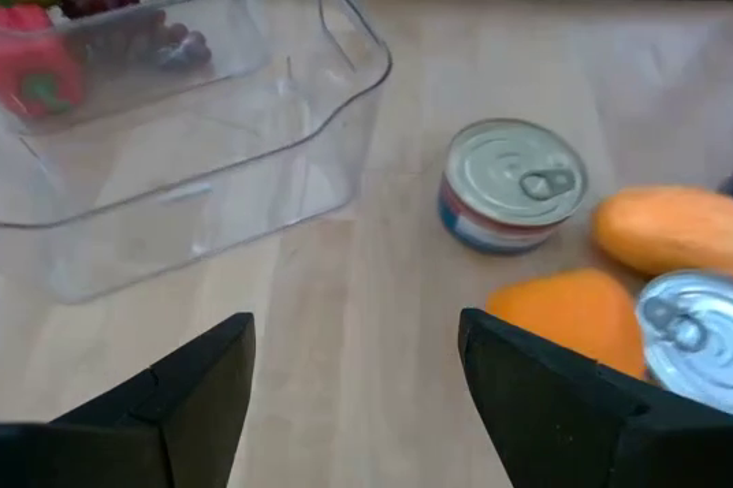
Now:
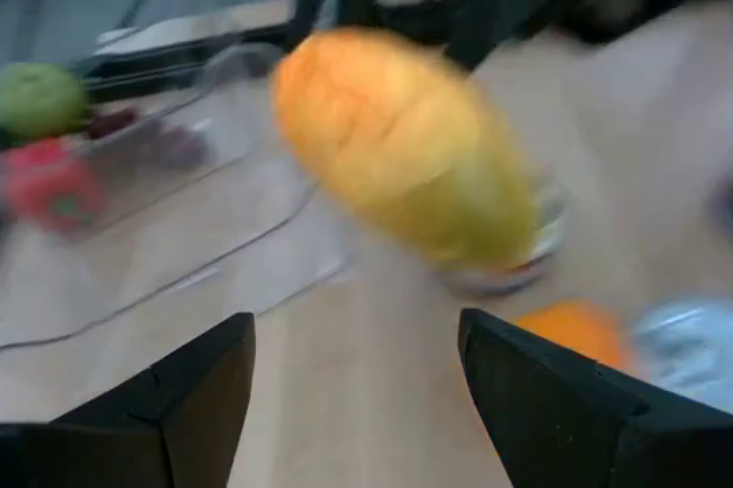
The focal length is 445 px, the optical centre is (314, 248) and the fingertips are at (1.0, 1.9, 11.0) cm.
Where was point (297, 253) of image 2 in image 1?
[296, 183]
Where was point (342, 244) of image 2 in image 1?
[345, 181]
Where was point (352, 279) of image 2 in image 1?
[350, 217]
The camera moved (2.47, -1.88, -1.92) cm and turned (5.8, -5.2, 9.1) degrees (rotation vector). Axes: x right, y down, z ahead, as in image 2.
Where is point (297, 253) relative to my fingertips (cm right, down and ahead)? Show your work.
Match in image 1: (296, 183)
Lens distortion: small
With the camera's turn undone = (296, 183) rotated by (-5.8, 5.2, -9.1) degrees = (330, 229)
Disparity in x = 330 - 297 = 33 px
Pixels from centre = 330 - 314 = 16 px
Depth = (focal length × move right - pixels from centre × move ahead) / disparity = (445 × 2.47 - 16 × (-1.92)) / 33 = (1099.15 - (-30.72)) / 33 = 1129.87 / 33 = 34.2 cm
Right of the camera = (x - centre x) × depth / focal length = (297 - 314) × 34.2 / 445 = -1.3 cm
Down from the camera = (y - centre y) × depth / focal length = (253 - 248) × 34.2 / 445 = 0.4 cm
From the fingertips = (right, down, depth) - fingertips = (-1.3, 0.4, 34.2) - (1.0, 1.9, 11.0) = (-2.3, -1.5, 23.2) cm
If I closed now, would that point be between the fingertips? no
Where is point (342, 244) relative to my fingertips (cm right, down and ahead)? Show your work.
Match in image 1: (345, 181)
Lens distortion: small
With the camera's turn undone = (345, 181) rotated by (-5.8, 5.2, -9.1) degrees = (378, 219)
Disparity in x = 378 - 342 = 36 px
Pixels from centre = 378 - 314 = 64 px
Depth = (focal length × move right - pixels from centre × move ahead) / disparity = (445 × 2.47 - 64 × (-1.92)) / 36 = (1099.15 - (-122.88)) / 36 = 1222.03 / 36 = 33.9 cm
Right of the camera = (x - centre x) × depth / focal length = (342 - 314) × 33.9 / 445 = 2.1 cm
Down from the camera = (y - centre y) × depth / focal length = (244 - 248) × 33.9 / 445 = -0.3 cm
From the fingertips = (right, down, depth) - fingertips = (2.1, -0.3, 33.9) - (1.0, 1.9, 11.0) = (1.1, -2.2, 22.9) cm
If I closed now, would that point be between the fingertips? no
